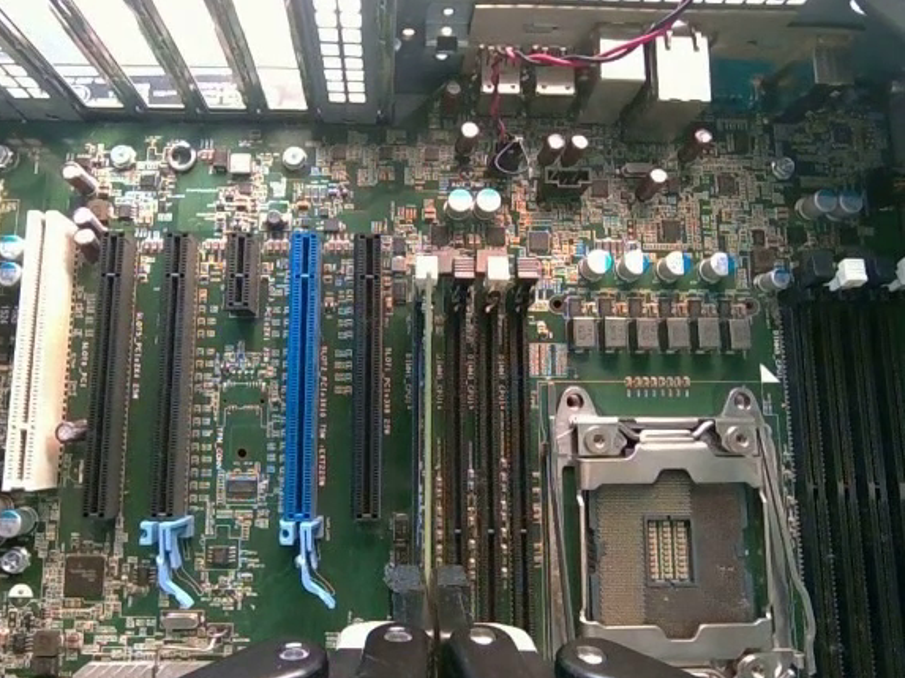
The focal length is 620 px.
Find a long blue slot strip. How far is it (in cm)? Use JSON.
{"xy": [299, 520], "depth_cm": 18.8}
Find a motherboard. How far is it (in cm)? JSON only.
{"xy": [285, 369], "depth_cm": 20.4}
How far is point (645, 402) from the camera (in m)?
0.205
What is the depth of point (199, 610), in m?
0.192
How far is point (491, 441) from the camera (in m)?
0.201
